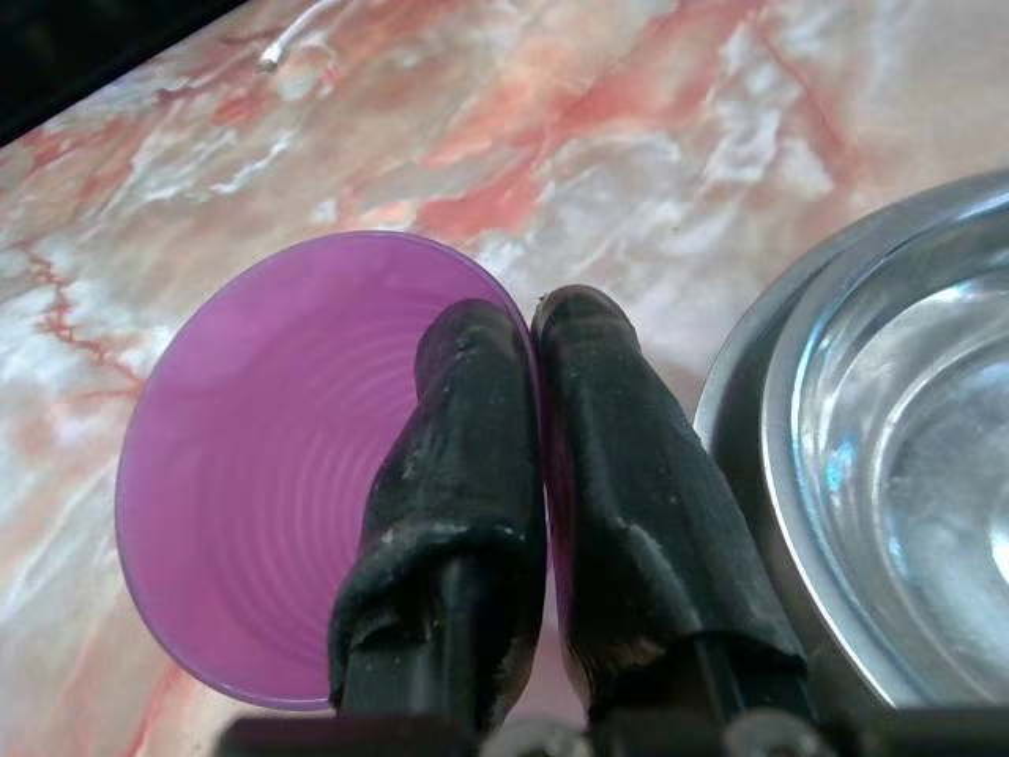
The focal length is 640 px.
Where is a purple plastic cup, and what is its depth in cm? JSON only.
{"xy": [268, 458], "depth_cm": 13.3}
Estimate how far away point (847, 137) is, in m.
0.246
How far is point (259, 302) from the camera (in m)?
0.132
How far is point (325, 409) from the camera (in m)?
0.139
